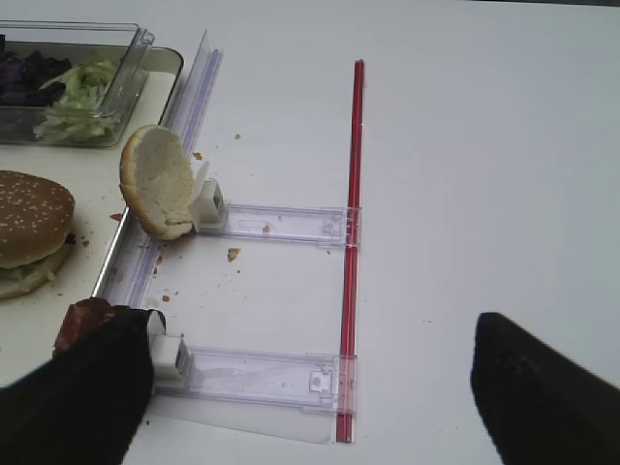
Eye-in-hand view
Q1. Is the gripper more to the left than the red rod at x=347, y=329 is? Format: JSON
A1. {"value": true}

Q2. Before grasping the pale bottom bun at x=17, y=281, does the gripper need to go left? Format: JSON
A2. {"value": true}

